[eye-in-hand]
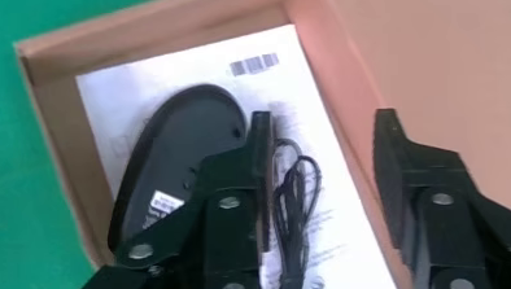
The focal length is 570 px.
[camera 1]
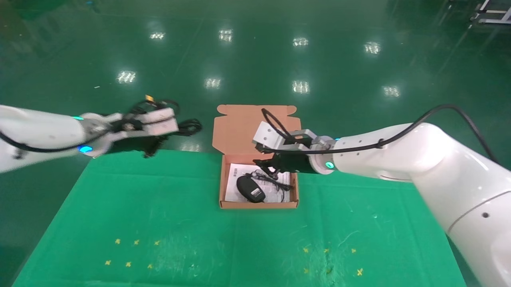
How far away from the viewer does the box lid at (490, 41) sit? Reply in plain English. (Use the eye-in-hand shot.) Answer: The camera is 33.7cm from the box lid at (490, 41).
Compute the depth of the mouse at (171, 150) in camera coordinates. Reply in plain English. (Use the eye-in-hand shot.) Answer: Somewhere near 32.8cm.
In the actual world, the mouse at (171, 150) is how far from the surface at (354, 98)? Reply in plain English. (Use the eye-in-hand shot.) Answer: I'd say 11.1cm.
